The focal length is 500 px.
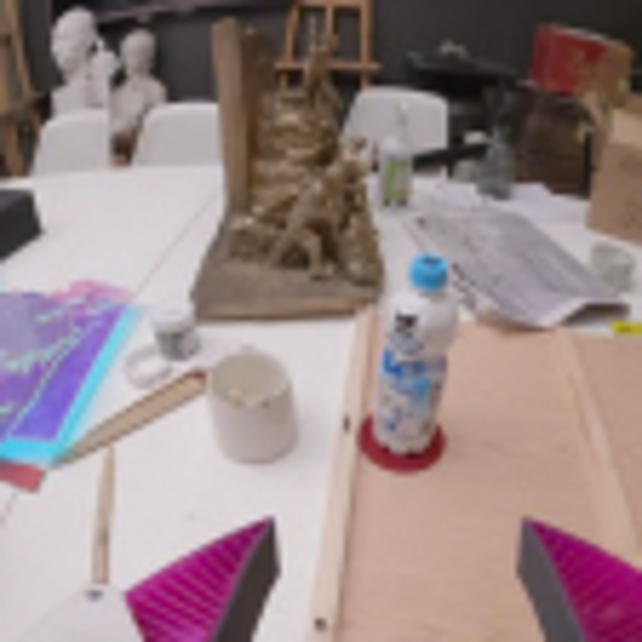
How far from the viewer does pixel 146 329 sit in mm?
674

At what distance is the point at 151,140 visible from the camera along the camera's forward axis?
1.57 m

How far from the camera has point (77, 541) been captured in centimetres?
40.2

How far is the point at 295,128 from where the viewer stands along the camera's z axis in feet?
2.44

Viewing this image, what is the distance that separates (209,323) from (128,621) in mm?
605

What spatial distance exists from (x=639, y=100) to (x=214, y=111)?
48.96 inches

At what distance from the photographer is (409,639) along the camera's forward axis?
33.0 cm

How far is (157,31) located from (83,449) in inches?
101.72

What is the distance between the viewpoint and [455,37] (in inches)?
86.68

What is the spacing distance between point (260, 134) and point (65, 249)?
0.45m

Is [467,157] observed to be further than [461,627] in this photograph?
Yes

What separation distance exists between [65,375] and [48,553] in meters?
0.21

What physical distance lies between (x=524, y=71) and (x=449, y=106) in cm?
66.4

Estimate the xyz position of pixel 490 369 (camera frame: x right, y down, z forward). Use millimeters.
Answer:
(209, 60, 596)

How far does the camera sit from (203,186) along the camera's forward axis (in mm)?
1133

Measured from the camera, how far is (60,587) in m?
0.36

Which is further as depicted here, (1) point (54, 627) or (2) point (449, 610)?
(2) point (449, 610)

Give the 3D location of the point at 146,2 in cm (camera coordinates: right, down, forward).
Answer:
(-101.1, -167.9, 214.0)

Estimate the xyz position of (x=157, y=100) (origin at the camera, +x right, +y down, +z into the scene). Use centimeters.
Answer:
(-86.6, -110.8, 227.3)

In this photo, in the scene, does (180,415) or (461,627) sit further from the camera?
(180,415)

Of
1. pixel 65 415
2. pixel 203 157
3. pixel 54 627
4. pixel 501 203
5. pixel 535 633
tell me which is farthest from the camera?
pixel 203 157

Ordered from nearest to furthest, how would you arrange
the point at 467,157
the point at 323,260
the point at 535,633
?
the point at 535,633, the point at 323,260, the point at 467,157

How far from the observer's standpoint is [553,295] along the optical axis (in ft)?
2.37
